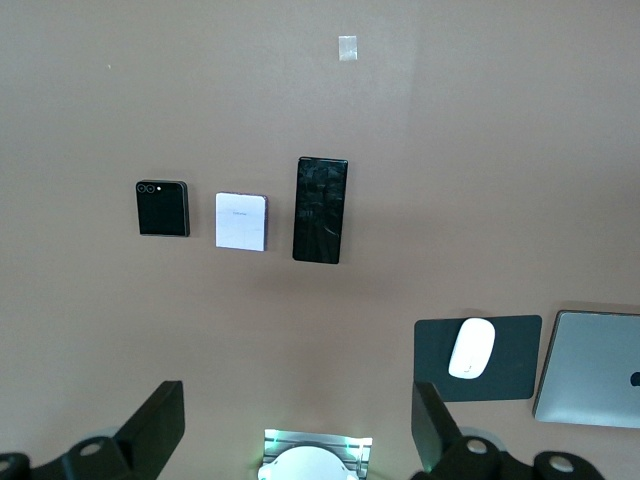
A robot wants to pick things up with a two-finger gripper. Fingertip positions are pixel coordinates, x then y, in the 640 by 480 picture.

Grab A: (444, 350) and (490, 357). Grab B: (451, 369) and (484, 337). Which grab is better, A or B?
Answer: A

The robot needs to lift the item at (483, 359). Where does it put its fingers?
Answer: [[444, 339], [496, 349]]

